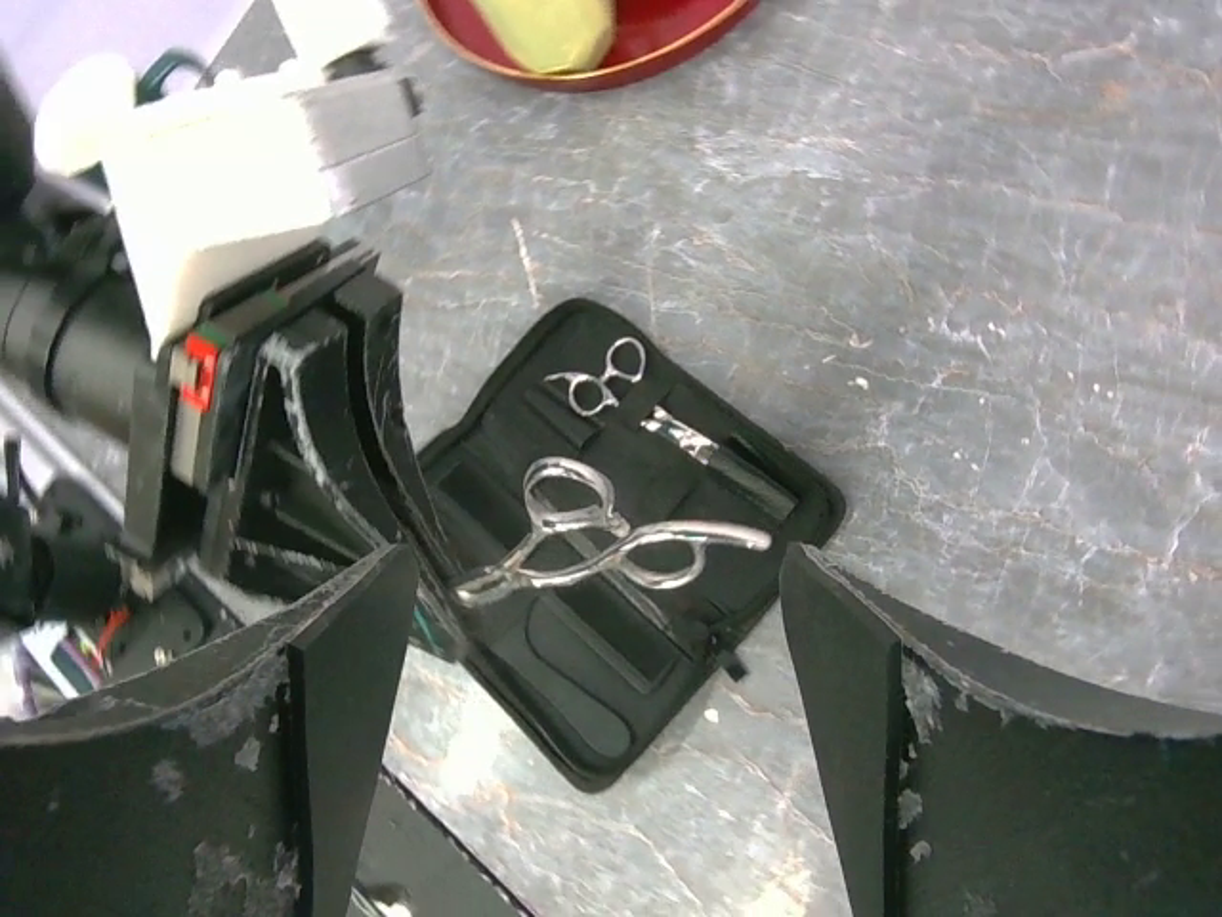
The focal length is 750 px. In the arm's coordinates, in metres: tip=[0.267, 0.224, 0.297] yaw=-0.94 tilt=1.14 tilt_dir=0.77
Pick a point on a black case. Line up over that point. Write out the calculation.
Black case: pixel (592, 663)
Going straight down, the gripper lands at: (749, 618)
Error right in the picture ≈ -0.086 m
Error up in the picture ≈ -0.023 m
Picture right, in the arm's axes = (cos(yaw), sin(yaw)) = (cos(-0.94), sin(-0.94)) = (0.590, -0.808)
Picture up, in the arm's axes = (-sin(yaw), cos(yaw)) = (0.808, 0.590)
Move = error right × picture right + error up × picture up = -0.086 × (0.590, -0.808) + (-0.023) × (0.808, 0.590) = (-0.069, 0.056) m
Target = tip + move = (0.267, 0.224) + (-0.069, 0.056) = (0.198, 0.280) m
Length of the move = √((-0.069)² + 0.056²) = 0.089 m
Lined up before the move (within 0.02 m)? 0.089 ≥ 0.02, so no
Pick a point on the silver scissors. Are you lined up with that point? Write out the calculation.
Silver scissors: pixel (499, 581)
Going straight down, the gripper lands at: (749, 618)
Error right in the picture ≈ -0.056 m
Error up in the picture ≈ 0.005 m
Picture right, in the arm's axes = (cos(yaw), sin(yaw)) = (cos(-0.94), sin(-0.94)) = (0.590, -0.808)
Picture up, in the arm's axes = (-sin(yaw), cos(yaw)) = (0.808, 0.590)
Move = error right × picture right + error up × picture up = -0.056 × (0.590, -0.808) + 0.005 × (0.808, 0.590) = (-0.029, 0.048) m
Target = tip + move = (0.267, 0.224) + (-0.029, 0.048) = (0.238, 0.272) m
Length of the move = √((-0.029)² + 0.048²) = 0.056 m
Lined up (within 0.02 m)? 0.056 ≥ 0.02, so no
